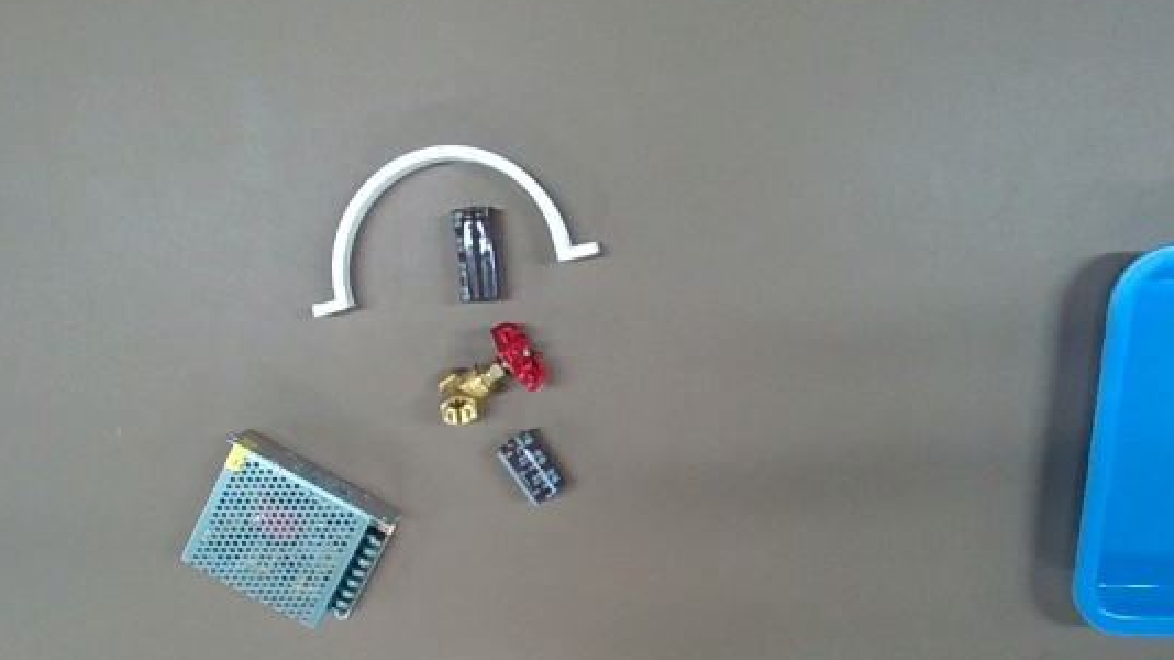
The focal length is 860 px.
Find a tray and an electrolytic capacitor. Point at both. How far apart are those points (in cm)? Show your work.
Tray: at (1150, 447), depth ≈ 58.4 cm
Electrolytic capacitor: at (530, 469), depth ≈ 60.1 cm
Difference in the image plane ≈ 42.9 cm
Depth difference = 60.1 − 58.4 = 1.7 cm
Total distance = √(difference in the image plane² + depth difference²) = √(42.9² + 1.7²) = 42.9 cm
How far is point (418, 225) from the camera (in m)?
0.59
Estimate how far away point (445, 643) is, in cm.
65.5
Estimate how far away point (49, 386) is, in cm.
63.5
